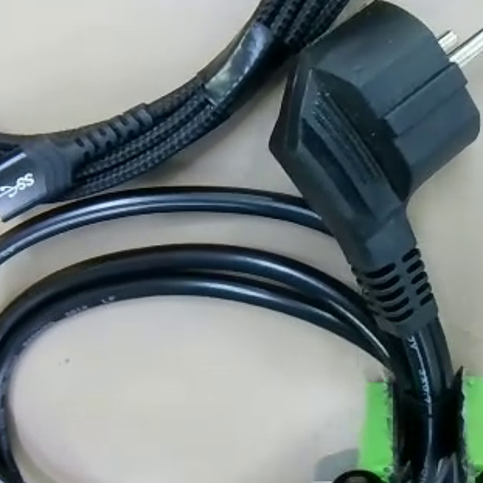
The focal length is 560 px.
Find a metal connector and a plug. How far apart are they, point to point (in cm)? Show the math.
Metal connector: at (476, 50), depth ≈ 11.9 cm
Plug: at (379, 109), depth ≈ 10.3 cm
Gap across the image ≈ 3.3 cm
Depth gap = 11.9 - 10.3 = 1.6 cm
Total distance = sqrt(gap across the image^2 + depth gap^2) = sqrt(3.3^2 + 1.6^2) = 3.7 cm
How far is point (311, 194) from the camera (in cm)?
11.7
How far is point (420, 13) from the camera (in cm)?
12.7
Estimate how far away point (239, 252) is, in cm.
14.6
